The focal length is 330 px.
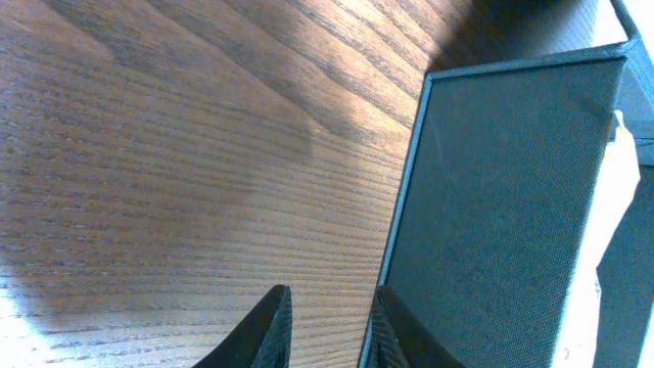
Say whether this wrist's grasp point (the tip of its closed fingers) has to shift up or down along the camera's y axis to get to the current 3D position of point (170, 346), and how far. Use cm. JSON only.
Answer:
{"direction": "down", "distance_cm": 2.3}

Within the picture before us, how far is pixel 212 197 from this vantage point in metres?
0.12

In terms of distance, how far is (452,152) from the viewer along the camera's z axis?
154 millimetres

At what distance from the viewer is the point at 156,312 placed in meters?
0.11

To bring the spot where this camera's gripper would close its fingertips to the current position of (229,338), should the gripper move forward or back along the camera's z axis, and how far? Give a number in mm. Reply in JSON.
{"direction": "back", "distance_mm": 32}

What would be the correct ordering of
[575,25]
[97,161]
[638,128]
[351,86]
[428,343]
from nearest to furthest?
1. [428,343]
2. [97,161]
3. [351,86]
4. [638,128]
5. [575,25]

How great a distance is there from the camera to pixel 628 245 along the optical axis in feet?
0.79

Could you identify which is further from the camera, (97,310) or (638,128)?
(638,128)

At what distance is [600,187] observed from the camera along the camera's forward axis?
0.11 meters

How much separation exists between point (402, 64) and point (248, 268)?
4.57 inches

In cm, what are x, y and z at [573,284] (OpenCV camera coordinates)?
(8.4, 3.5, 11.3)

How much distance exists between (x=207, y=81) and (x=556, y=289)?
140 mm

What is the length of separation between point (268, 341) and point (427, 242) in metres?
0.11

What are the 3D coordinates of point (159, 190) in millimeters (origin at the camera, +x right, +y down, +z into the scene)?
(-54, 2, 106)

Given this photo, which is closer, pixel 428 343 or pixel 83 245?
pixel 428 343

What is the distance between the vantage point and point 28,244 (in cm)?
8.8

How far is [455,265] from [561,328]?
43 mm

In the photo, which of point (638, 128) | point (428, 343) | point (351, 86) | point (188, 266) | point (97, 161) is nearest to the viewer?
point (428, 343)

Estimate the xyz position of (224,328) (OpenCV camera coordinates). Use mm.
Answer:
(-40, 55, 126)

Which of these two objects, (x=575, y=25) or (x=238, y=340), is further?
(x=575, y=25)

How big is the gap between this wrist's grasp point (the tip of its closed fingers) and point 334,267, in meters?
0.06

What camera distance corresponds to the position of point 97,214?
96 mm

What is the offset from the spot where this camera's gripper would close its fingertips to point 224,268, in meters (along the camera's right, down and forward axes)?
(-0.038, -0.003, 0.027)

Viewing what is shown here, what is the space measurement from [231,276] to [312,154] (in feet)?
0.19

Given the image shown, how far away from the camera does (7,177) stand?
0.08 m

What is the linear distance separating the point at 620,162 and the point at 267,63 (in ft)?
0.45

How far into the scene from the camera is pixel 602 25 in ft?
0.99
